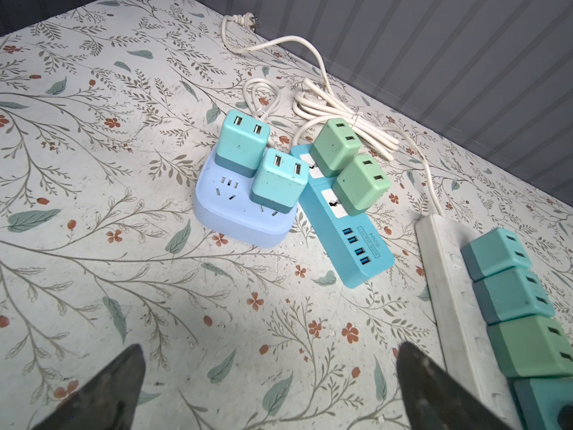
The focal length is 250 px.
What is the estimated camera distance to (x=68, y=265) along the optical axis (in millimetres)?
181

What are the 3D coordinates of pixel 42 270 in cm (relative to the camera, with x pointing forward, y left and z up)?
(17.3, 17.7, -3.8)

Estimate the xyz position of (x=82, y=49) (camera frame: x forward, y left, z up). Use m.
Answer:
(0.296, 0.252, 0.191)

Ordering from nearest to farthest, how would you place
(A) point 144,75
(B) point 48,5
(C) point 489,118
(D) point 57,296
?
1. (D) point 57,296
2. (A) point 144,75
3. (B) point 48,5
4. (C) point 489,118

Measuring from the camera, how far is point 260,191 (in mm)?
222

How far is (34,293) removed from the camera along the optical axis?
0.165 meters

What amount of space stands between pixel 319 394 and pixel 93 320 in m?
0.176

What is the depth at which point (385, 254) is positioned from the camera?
10.40 inches

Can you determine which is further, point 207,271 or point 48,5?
point 48,5

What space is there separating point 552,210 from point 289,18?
0.622 metres

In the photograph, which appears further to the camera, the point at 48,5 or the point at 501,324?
the point at 48,5

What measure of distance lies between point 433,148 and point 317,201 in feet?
1.116

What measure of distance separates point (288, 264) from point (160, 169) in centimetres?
15.9

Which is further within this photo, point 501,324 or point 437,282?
point 437,282

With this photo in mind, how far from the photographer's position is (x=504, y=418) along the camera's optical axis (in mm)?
222

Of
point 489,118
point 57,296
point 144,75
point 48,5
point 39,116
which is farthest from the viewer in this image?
point 489,118

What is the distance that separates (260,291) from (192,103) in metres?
0.239

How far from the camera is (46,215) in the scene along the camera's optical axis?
0.628 feet

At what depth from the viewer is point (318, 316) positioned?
0.237 m

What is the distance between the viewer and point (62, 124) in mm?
236

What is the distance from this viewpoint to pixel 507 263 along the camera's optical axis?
0.263 m

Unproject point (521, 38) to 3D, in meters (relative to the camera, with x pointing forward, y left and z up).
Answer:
(0.441, -0.382, 0.271)

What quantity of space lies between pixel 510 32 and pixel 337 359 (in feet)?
1.807
